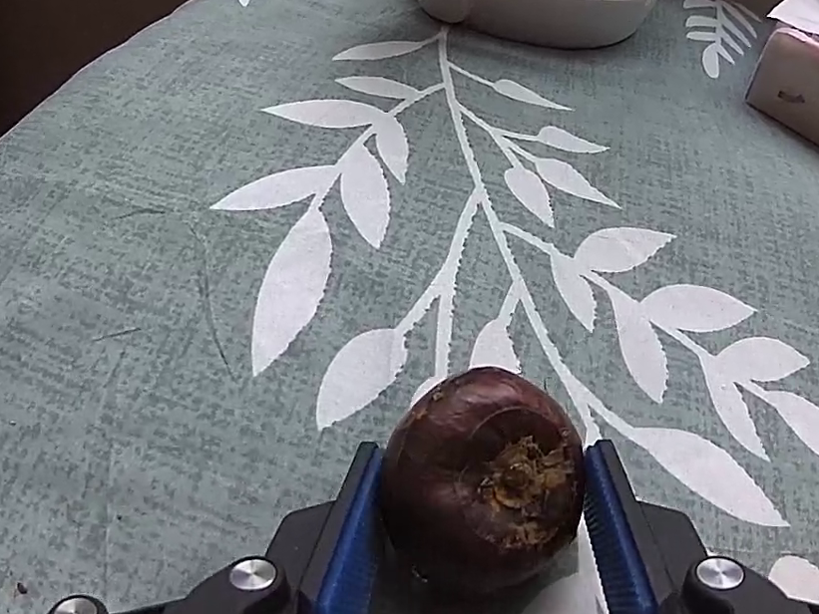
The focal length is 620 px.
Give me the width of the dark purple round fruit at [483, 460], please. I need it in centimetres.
4.1 centimetres
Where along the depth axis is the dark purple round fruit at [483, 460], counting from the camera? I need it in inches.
4.1 inches
